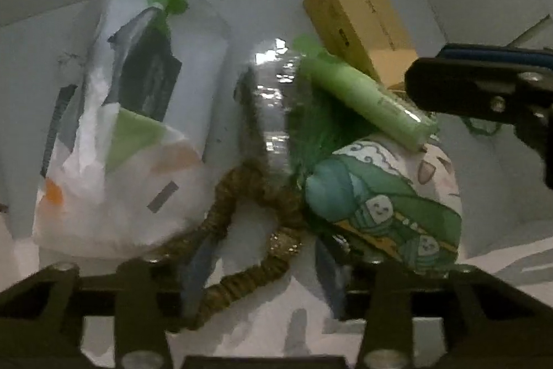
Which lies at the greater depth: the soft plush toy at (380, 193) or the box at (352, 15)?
box
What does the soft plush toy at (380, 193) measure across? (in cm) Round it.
4
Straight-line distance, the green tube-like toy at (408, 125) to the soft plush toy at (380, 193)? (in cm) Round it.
3
